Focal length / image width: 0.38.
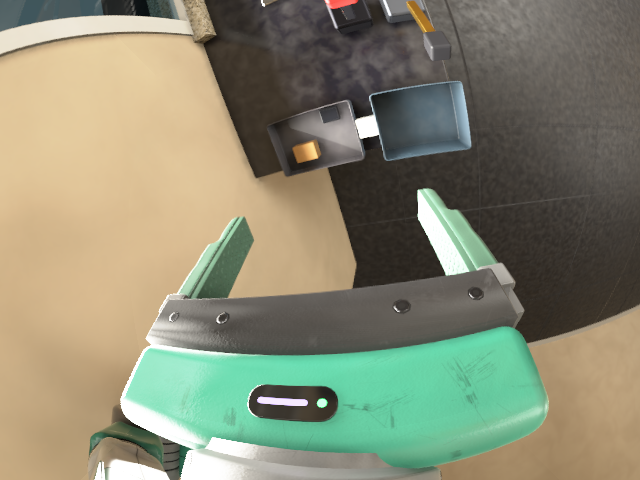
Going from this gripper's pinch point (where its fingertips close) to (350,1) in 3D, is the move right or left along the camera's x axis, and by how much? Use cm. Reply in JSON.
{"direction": "right", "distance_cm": 4.2}

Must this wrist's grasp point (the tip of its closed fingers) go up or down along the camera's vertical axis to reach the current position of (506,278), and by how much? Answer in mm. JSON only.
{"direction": "down", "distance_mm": 28}

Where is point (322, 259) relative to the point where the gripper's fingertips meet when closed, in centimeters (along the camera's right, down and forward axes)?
(0.7, 12.5, 122.6)

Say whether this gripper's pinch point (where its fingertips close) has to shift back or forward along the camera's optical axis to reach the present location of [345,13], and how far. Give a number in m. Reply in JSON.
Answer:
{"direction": "forward", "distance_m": 0.186}

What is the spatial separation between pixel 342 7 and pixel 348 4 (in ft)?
0.17

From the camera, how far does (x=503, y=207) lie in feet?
4.91

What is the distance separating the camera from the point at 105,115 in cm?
31.8

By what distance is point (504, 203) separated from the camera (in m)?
1.48

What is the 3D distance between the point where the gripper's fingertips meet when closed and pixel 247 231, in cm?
5.6

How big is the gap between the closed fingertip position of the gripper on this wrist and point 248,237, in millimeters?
56

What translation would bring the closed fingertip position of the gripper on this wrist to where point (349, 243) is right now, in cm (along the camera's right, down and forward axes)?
(23.6, 4.4, 184.9)

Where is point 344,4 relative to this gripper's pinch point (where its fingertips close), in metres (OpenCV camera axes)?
(0.034, -0.371, 0.115)

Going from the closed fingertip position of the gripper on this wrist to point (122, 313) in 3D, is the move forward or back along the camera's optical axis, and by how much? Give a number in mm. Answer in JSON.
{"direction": "forward", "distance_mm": 194}

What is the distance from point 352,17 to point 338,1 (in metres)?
0.16

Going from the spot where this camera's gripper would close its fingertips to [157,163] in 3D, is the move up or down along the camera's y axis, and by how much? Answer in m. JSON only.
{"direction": "up", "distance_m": 0.162}

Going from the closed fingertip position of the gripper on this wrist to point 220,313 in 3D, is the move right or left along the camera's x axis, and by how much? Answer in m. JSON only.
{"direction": "left", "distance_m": 0.037}

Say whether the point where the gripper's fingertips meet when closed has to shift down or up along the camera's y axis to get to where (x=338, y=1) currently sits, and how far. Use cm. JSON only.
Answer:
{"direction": "up", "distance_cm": 35.9}

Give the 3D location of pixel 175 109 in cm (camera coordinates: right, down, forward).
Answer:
(-38.2, -34.5, 50.4)

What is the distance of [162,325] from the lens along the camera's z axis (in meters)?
0.07
